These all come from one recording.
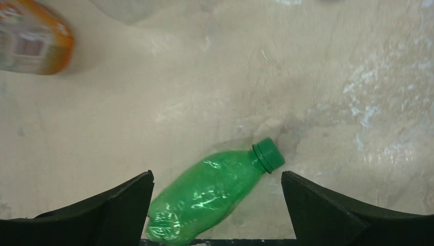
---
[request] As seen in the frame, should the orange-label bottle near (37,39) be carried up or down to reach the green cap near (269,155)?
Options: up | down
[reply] down
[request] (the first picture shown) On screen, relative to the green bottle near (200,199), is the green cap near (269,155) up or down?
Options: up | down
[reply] up
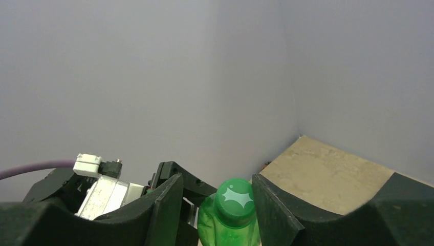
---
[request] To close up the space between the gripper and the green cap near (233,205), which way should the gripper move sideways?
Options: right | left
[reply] right
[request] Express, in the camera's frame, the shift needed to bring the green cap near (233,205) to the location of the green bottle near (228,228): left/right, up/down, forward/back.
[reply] left by 0.1 inches, down by 0.7 inches and forward by 0.3 inches
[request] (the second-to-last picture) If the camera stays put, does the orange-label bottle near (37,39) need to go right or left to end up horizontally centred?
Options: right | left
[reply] right
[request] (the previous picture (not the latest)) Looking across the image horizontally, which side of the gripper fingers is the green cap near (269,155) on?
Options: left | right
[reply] right
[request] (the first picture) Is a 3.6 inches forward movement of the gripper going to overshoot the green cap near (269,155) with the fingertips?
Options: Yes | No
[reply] Yes
